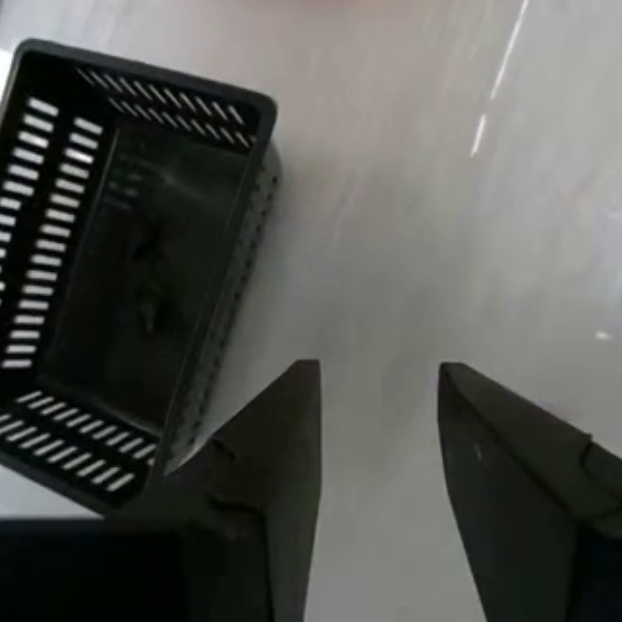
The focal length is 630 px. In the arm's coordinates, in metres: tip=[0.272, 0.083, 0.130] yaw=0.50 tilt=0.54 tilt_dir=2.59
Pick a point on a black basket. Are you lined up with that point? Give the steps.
Black basket: at (132, 170)
Where the gripper would land: (454, 368)
Gap right in the image: about -0.137 m
Gap up in the image: about 0.087 m
Image right, in the arm's axes = (cos(yaw), sin(yaw)) = (cos(0.50), sin(0.50)) = (0.878, 0.479)
Image up, in the arm's axes = (-sin(yaw), cos(yaw)) = (-0.479, 0.878)
Move = gap right * image right + gap up * image up = -0.137 * (0.878, 0.479) + 0.087 * (-0.479, 0.878) = (-0.162, 0.011) m
Target = tip + move = (0.272, 0.083) + (-0.162, 0.011) = (0.110, 0.094) m
Distance to move = sqrt((-0.162)^2 + 0.011^2) = 0.162 m
Lined up (within 0.02 m)? 0.162 >= 0.02, so no
